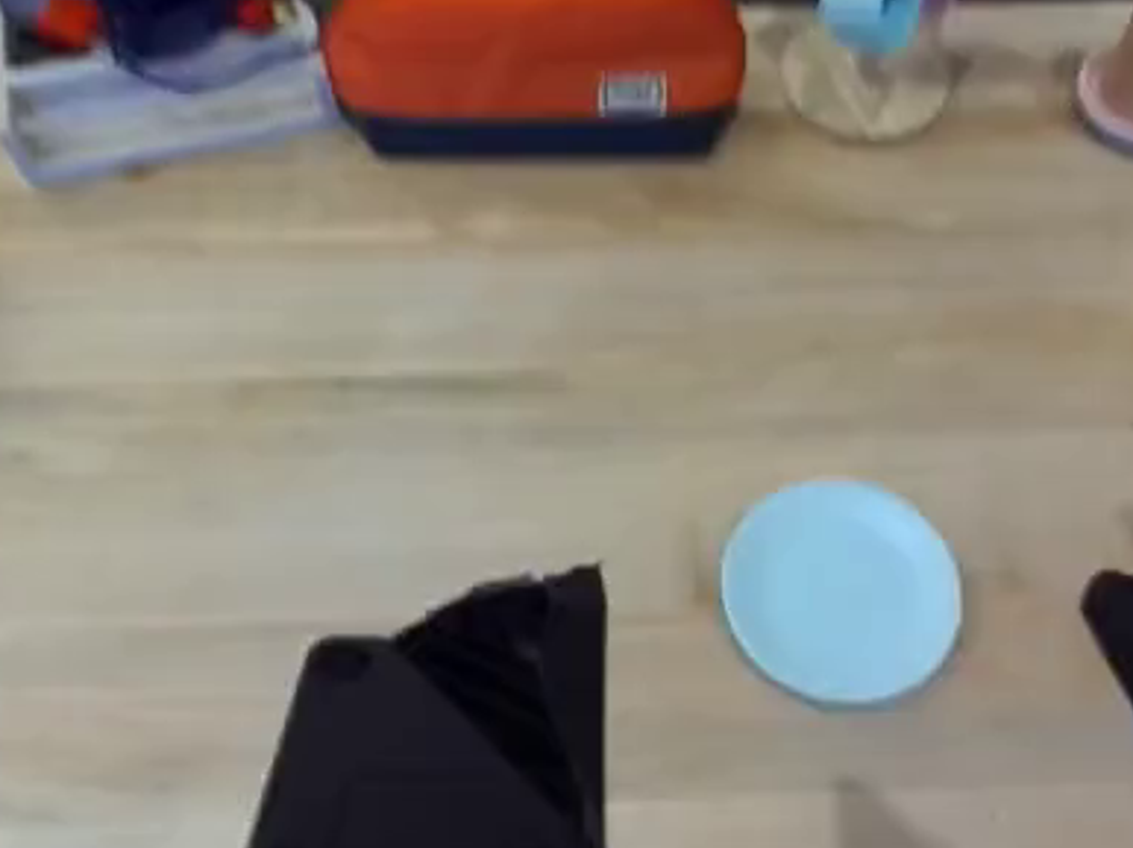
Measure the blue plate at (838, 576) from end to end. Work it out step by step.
Real size ≈ 11.2 cm
Opposite edges: (723, 594), (958, 594)
Size in pixels = 958 - 723 = 235 px
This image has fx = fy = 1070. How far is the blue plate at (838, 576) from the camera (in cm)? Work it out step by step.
Distance from the camera = focal length * real size / size in pixels = 1070 * 11.2 / 235 = 51.0 cm
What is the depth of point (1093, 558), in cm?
52.8
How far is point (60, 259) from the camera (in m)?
0.60
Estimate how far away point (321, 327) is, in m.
0.58
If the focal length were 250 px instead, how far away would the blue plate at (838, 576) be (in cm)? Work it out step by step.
Distance from the camera = focal length * real size / size in pixels = 250 * 11.2 / 235 = 11.9 cm
